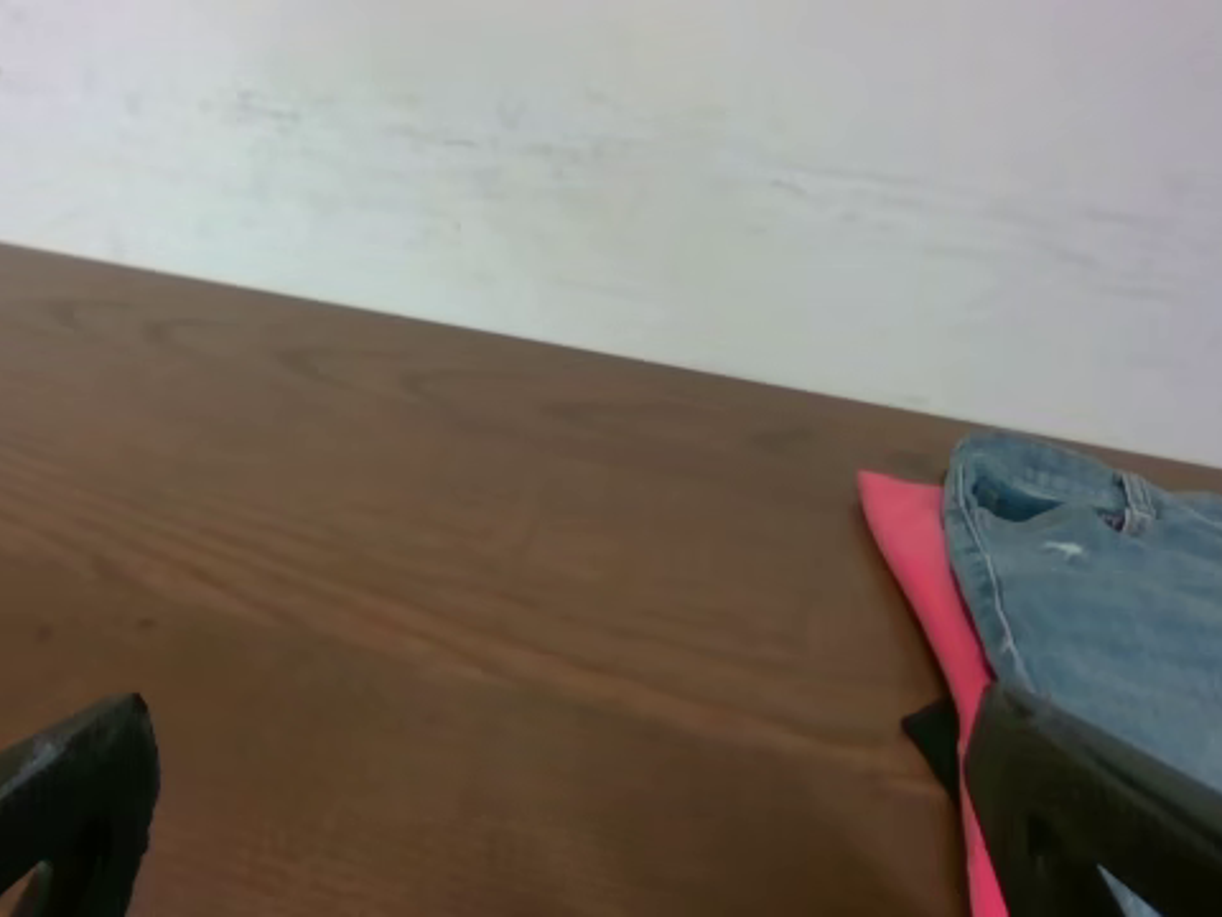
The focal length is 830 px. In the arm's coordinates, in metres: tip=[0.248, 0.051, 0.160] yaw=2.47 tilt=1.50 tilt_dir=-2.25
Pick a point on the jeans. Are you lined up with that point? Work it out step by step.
Jeans: at (1174, 612)
Going straight down, the gripper lands: below the image
Error right in the image ≈ 0.280 m
Error up in the image ≈ 0.217 m
Image right, in the arm's axes = (cos(yaw), sin(yaw)) = (cos(2.47), sin(2.47)) = (-0.783, 0.622)
Image up, in the arm's axes = (-sin(yaw), cos(yaw)) = (-0.622, -0.783)
Move = error right × image right + error up × image up = 0.280 × (-0.783, 0.622) + 0.217 × (-0.622, -0.783) = (-0.354, 0.004) m
Goal = tip + move = (0.248, 0.051) + (-0.354, 0.004) = (-0.106, 0.055) m
Length of the move = √((-0.354)² + 0.004²) = 0.354 m
Lined up (within 0.02 m)? 0.354 ≥ 0.02, so no
